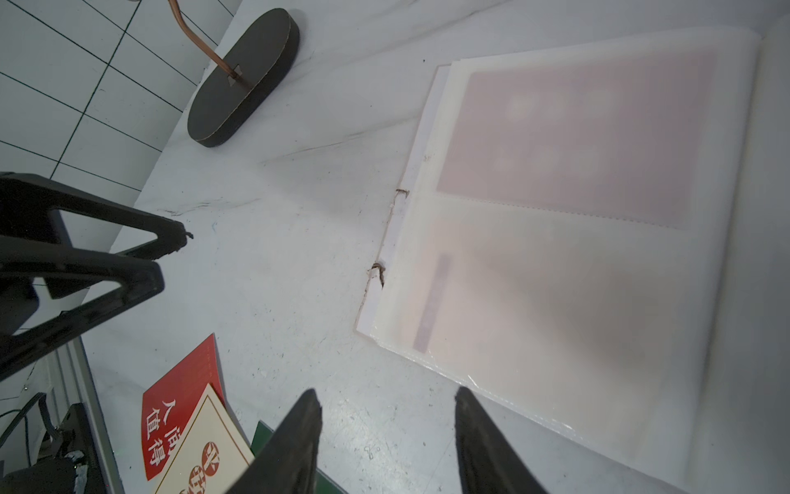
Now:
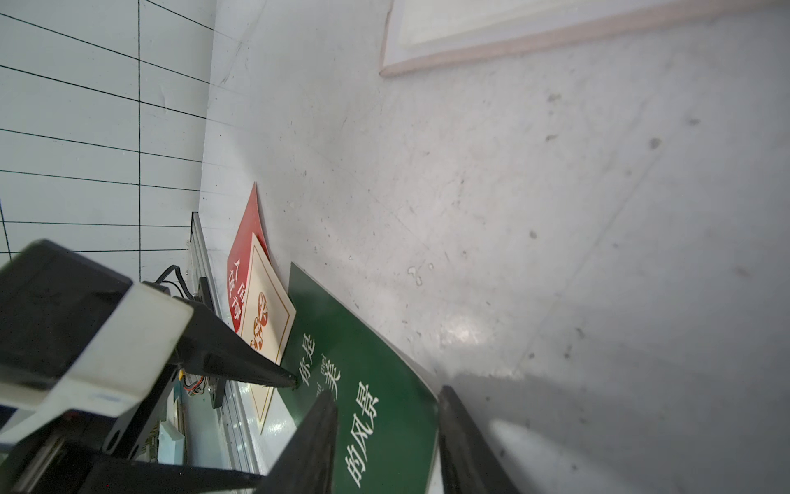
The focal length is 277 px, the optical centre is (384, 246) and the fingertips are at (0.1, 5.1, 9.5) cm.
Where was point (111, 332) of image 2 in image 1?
out of view
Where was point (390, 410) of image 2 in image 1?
out of view
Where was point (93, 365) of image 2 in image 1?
out of view
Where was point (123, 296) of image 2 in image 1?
out of view
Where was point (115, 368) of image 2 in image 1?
out of view
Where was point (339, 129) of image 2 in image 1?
[319, 342]
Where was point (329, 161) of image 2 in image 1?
[308, 358]
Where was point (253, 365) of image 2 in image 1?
out of view
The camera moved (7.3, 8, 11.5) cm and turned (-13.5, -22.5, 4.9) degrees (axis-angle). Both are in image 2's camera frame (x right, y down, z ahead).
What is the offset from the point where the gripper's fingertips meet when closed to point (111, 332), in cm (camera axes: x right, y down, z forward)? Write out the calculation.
Match in image 1: out of view, so can't triangulate
Depth by eye ≈ 8.1 cm
Right of the camera ≈ -8.0 cm
Down from the camera ≈ 2.3 cm
From the fingertips = (right, down, depth) - fingertips = (-8.0, 2.3, 8.1) - (0.1, 5.1, 9.5) = (-8.1, -2.8, -1.4) cm
If I closed now, would that point be between the fingertips? no
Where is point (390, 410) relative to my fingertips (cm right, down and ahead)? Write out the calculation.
Match in image 1: out of view, so can't triangulate
Depth by eye ≈ 11.8 cm
Right of the camera ≈ 0.3 cm
Down from the camera ≈ 6.5 cm
From the fingertips = (right, down, depth) - fingertips = (0.3, 6.5, 11.8) - (0.1, 5.1, 9.5) = (0.2, 1.4, 2.3) cm
If I closed now, would that point be between the fingertips? no
